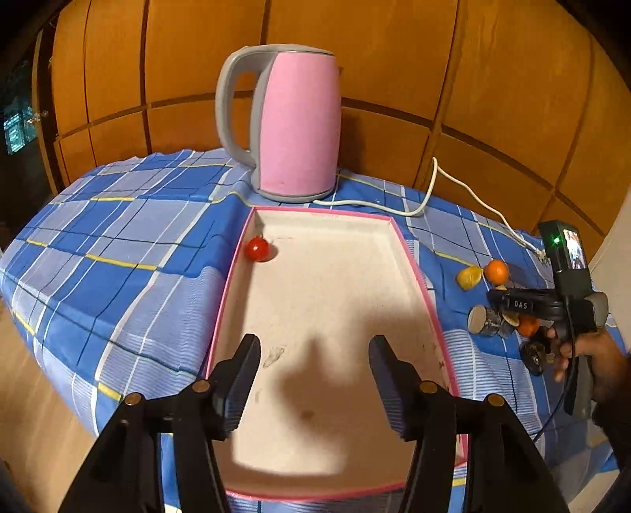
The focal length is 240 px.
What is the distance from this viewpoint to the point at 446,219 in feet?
1.336

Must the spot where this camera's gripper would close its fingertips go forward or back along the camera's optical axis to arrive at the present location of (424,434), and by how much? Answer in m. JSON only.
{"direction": "back", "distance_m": 0.077}

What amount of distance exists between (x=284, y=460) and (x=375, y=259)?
23.6 centimetres

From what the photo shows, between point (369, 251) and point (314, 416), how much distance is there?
0.676ft

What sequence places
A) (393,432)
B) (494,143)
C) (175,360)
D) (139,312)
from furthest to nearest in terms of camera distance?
(494,143) > (139,312) > (175,360) > (393,432)

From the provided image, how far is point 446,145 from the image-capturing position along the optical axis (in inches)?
15.94

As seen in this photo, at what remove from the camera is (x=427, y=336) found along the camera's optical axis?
0.670 feet

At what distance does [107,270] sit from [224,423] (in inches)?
11.87

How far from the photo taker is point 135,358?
165 millimetres

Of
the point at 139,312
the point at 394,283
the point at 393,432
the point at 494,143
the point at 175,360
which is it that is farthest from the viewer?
the point at 494,143

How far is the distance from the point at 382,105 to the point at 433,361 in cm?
46.2

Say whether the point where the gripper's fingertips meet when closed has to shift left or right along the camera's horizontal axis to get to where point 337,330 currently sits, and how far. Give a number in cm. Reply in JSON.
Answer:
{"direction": "right", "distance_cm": 2.2}

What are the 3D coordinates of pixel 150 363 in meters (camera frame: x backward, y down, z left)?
(-0.165, 0.076, 0.142)

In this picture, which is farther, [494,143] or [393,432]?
[494,143]

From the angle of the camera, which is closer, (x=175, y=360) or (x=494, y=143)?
(x=175, y=360)

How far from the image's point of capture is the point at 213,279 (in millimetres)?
214

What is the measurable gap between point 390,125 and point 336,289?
38.2 centimetres

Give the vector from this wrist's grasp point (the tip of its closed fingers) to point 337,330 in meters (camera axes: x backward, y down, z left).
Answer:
(-0.085, 0.015, -0.022)

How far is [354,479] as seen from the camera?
125 millimetres

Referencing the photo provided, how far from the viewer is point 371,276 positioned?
26.8 centimetres

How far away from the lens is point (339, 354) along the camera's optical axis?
0.652ft

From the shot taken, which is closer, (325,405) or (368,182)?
(325,405)

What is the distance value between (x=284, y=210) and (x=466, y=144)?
1.386 ft

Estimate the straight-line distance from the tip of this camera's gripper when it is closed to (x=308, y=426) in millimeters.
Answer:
80

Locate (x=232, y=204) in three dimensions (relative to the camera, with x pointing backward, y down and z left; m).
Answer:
(-0.317, -0.099, 0.113)

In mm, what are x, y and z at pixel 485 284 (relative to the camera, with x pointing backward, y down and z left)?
(-301, 14, -260)

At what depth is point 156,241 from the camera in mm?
281
